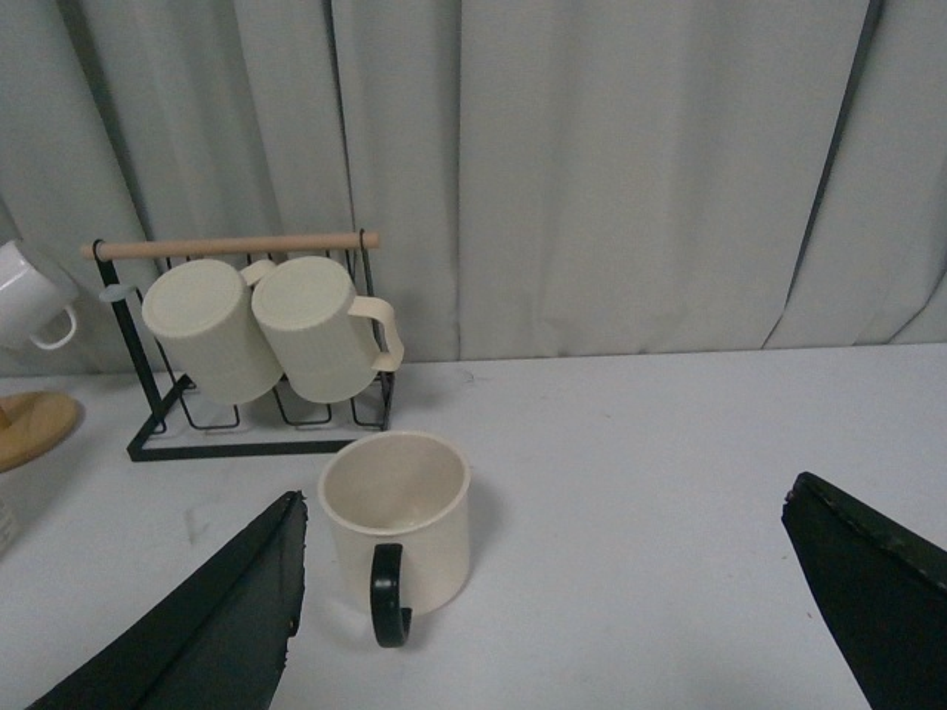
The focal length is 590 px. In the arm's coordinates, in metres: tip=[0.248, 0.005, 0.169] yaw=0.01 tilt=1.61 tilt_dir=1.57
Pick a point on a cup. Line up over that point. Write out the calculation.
Cup: pixel (392, 491)
Going straight down, the gripper lands: below the picture
Gap right in the picture ≈ -0.074 m
Gap up in the picture ≈ 0.260 m
Picture right, in the arm's axes = (cos(yaw), sin(yaw)) = (cos(0.01), sin(0.01)) = (1.000, 0.010)
Picture up, in the arm's axes = (-sin(yaw), cos(yaw)) = (-0.010, 1.000)
Move = gap right * picture right + gap up * picture up = -0.074 * (1.000, 0.010) + 0.260 * (-0.010, 1.000) = (-0.077, 0.259) m
Target = tip + move = (0.248, 0.005) + (-0.077, 0.259) = (0.171, 0.264) m
Distance to move = sqrt((-0.077)^2 + 0.259^2) = 0.270 m
Lined up before moving (within 0.02 m)? 0.270 >= 0.02, so no
